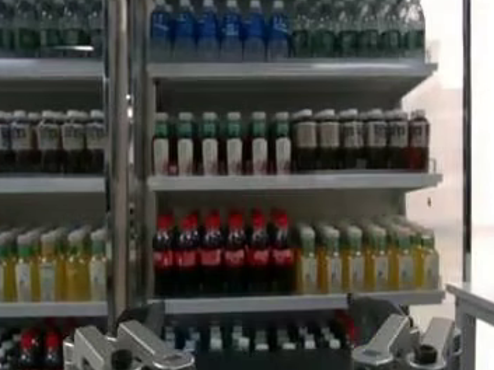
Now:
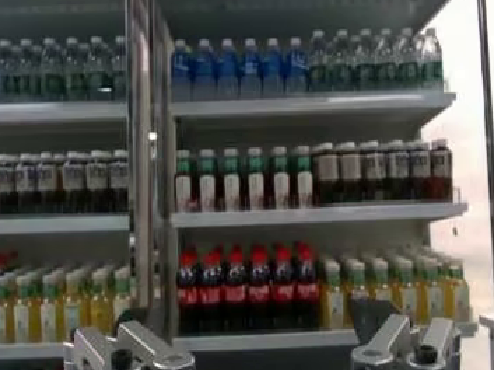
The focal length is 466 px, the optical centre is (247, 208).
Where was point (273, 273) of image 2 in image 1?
[249, 239]
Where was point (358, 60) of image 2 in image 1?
[341, 27]
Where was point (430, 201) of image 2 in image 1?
[406, 171]
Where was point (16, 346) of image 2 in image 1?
out of view
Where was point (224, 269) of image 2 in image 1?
[200, 233]
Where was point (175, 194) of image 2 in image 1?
[153, 156]
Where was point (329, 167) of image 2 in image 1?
[308, 134]
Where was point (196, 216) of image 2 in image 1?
[174, 180]
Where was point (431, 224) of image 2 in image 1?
[407, 194]
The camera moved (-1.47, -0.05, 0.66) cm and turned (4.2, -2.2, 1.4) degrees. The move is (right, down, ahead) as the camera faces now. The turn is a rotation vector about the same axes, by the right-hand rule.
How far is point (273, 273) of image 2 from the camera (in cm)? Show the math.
In image 1: (249, 239)
Lens distortion: small
With the camera's turn undone = (249, 239) rotated by (-4.2, 2.2, -1.4) degrees = (268, 273)
Disparity in x = 268 - 273 = -5 px, too small to triangulate
Estimated depth: about 137.0 cm
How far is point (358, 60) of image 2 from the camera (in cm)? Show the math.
In image 1: (341, 27)
Lens distortion: small
With the camera's turn undone = (341, 27) rotated by (-4.2, 2.2, -1.4) degrees = (353, 62)
Disparity in x = 353 - 358 = -5 px, too small to triangulate
Estimated depth: about 142.9 cm
